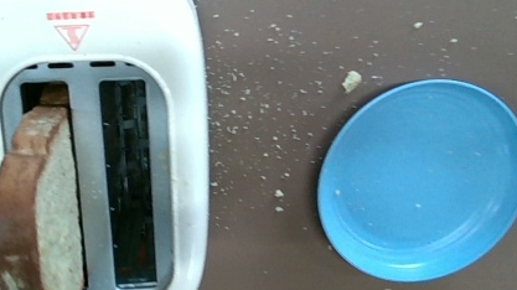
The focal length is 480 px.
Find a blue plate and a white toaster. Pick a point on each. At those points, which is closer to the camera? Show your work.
Blue plate: pixel (424, 177), depth ≈ 45.1 cm
White toaster: pixel (102, 26), depth ≈ 24.3 cm
Comparison: 24.3 < 45.1
Closer: white toaster
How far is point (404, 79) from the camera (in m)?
0.429
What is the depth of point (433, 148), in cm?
44.2
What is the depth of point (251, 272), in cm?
47.2
